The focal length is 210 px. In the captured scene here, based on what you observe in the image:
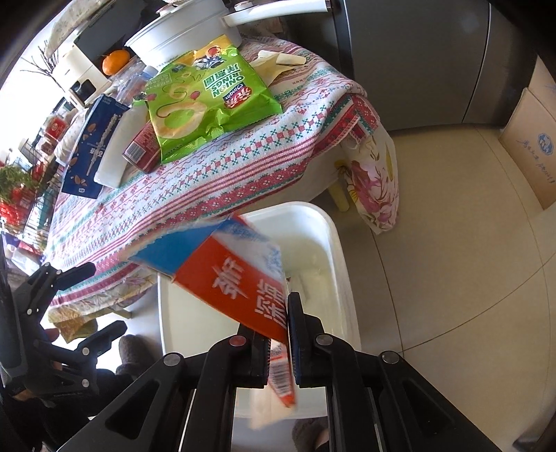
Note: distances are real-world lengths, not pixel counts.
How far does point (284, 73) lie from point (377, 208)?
0.827 feet

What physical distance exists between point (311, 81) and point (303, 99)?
0.040 m

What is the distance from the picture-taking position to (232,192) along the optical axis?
8.18 inches

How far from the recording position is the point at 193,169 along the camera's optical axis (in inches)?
8.18

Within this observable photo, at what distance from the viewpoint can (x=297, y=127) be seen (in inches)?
7.26

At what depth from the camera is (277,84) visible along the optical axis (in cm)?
22.6

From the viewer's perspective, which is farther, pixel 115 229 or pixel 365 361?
pixel 115 229

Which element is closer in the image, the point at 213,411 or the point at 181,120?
the point at 213,411

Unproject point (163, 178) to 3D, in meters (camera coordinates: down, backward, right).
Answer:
(-0.083, -0.231, -0.145)

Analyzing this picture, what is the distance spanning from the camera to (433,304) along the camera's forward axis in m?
0.368

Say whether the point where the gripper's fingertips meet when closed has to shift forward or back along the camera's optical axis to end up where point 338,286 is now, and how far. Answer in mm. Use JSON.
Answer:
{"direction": "forward", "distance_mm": 58}

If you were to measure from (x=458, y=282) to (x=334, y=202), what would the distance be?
0.361 m

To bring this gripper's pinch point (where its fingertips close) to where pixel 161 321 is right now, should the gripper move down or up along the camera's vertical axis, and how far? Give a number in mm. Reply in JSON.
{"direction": "down", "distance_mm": 58}

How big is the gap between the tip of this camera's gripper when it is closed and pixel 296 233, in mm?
152

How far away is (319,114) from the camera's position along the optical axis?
0.173 m

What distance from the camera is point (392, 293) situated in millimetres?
401

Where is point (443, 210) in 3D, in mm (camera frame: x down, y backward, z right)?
(-85, -412, 408)

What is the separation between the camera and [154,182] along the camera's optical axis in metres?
0.236

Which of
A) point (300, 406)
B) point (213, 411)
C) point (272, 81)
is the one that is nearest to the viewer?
point (213, 411)

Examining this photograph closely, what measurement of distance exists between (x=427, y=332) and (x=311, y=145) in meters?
0.441

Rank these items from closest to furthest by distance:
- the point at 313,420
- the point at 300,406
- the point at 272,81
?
the point at 300,406 < the point at 272,81 < the point at 313,420

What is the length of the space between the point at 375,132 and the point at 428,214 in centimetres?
31.5

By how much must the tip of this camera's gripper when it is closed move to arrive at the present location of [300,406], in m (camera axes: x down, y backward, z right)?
(0.124, -0.038, 0.019)

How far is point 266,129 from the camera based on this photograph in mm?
189

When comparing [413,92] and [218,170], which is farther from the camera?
[413,92]

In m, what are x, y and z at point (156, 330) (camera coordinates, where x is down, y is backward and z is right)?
(0.253, -0.522, -0.363)

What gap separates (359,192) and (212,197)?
9.31 inches
